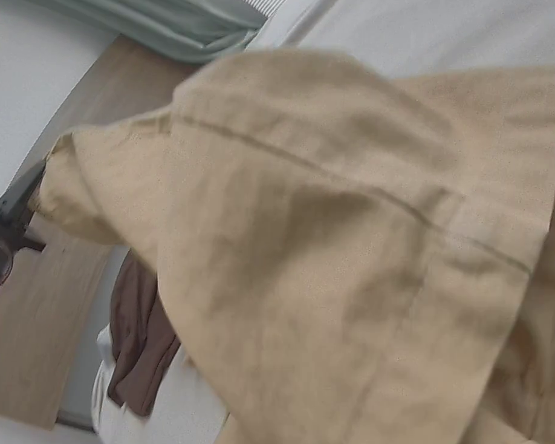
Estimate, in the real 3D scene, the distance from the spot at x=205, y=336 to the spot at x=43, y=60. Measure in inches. They're about 57.0 in apart.
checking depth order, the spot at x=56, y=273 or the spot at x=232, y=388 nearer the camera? I'd say the spot at x=232, y=388.
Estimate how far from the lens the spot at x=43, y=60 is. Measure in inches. Approximately 40.1 in.
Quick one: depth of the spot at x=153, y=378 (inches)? About 13.7 in from the camera.
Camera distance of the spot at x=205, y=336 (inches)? Looks like 3.8 in.
